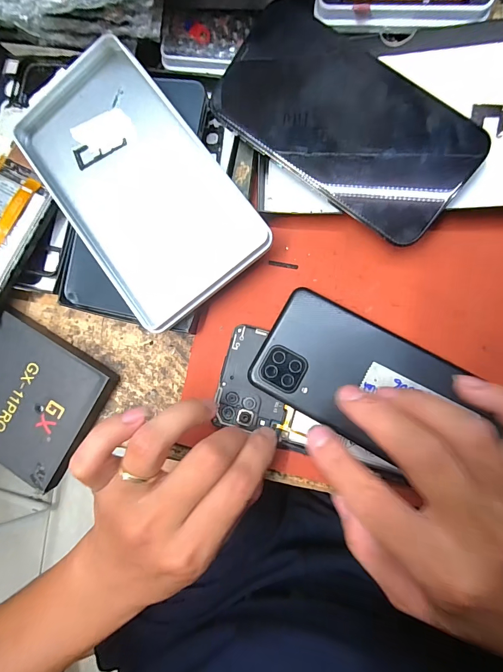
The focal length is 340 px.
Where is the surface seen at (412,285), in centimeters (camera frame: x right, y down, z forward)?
(10.9, -3.4, 23.4)

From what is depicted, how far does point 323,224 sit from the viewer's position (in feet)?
0.79

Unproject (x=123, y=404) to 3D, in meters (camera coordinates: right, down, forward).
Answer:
(-0.096, 0.051, 0.255)

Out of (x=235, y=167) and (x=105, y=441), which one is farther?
(x=235, y=167)

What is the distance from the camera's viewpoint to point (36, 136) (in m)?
0.25

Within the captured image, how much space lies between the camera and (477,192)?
8.71 inches

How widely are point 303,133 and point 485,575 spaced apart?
24.6cm

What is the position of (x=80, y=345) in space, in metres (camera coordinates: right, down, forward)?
(-0.131, 0.008, 0.261)

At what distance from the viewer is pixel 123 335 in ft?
0.85

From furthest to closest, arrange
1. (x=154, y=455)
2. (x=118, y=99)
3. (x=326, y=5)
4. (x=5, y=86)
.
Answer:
(x=5, y=86) → (x=118, y=99) → (x=326, y=5) → (x=154, y=455)

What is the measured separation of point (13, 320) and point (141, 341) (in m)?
0.10

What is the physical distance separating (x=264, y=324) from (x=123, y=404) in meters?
0.12

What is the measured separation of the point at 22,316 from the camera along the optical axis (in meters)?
0.26

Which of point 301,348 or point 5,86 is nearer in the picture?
point 301,348

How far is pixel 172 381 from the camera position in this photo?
253 millimetres

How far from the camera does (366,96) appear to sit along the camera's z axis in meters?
0.20

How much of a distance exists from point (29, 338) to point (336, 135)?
9.82 inches

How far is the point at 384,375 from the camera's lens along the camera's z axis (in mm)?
220

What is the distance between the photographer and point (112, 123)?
0.24 m

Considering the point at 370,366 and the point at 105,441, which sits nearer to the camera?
the point at 105,441

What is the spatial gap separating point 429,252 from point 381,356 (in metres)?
0.08

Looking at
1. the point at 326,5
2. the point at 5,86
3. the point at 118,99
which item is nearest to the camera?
the point at 326,5

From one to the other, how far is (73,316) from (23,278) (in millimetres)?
44
